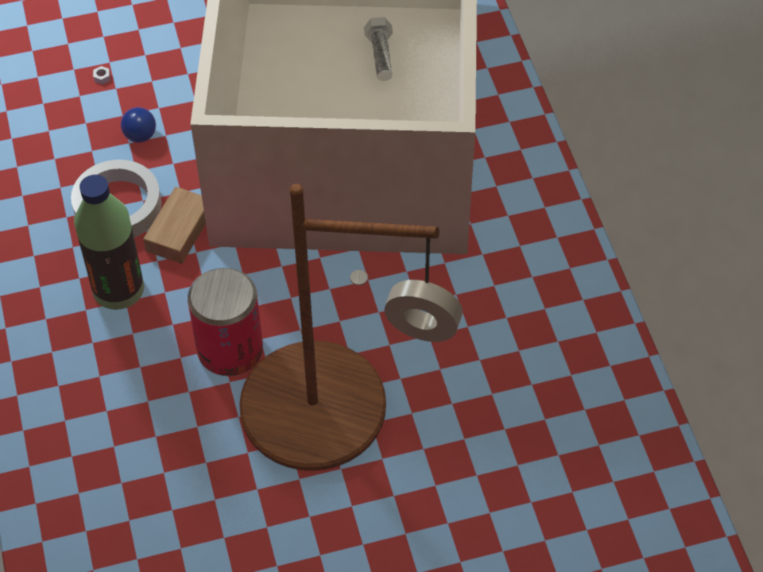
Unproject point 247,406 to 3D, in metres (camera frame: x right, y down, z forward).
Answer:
(-0.145, 0.130, 1.788)

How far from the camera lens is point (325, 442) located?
1.762 m

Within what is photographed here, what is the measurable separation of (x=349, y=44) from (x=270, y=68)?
0.106 m

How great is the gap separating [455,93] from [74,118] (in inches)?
18.53

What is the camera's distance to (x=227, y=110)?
195.1 cm

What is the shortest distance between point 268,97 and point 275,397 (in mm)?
439

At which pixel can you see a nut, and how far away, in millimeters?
(103, 78), 2062 millimeters

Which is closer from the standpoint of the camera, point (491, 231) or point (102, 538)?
point (102, 538)

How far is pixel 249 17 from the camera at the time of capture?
2129 mm

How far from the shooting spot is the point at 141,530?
67.74 inches

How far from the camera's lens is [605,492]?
68.62 inches

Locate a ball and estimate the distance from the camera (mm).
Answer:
(138, 125), 1983 mm

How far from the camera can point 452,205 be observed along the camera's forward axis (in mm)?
1843

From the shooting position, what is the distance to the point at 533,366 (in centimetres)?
183.1

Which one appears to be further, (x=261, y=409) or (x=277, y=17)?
(x=277, y=17)

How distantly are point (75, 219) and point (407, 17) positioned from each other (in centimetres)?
57.2

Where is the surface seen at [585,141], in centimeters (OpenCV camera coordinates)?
(36.7, -26.0, 298.2)

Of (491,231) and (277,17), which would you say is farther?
(277,17)

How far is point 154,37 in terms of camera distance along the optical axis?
83.22 inches
